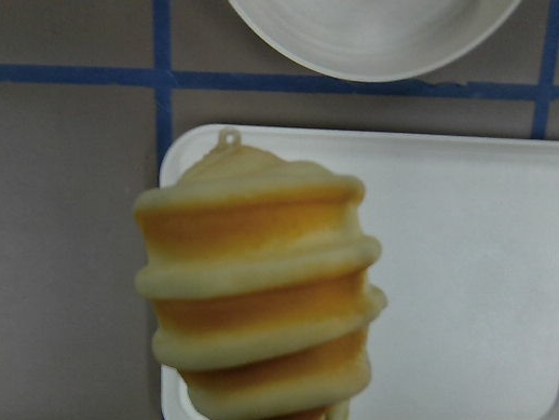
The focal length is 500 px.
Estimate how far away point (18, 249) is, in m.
0.323
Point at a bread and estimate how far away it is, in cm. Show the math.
Location: (254, 278)
Edges: (159, 326), (366, 272)
Apparent size = √((366 − 159)² + (326 − 272)²) = 214 px
Actual size ≈ 5.4 cm
Distance = focal length × actual size ÷ apparent size = 500 × 5.4 ÷ 214 = 12.6 cm
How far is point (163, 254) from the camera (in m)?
0.123
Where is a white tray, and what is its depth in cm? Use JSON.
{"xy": [475, 218], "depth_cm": 33.5}
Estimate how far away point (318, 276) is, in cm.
12.0
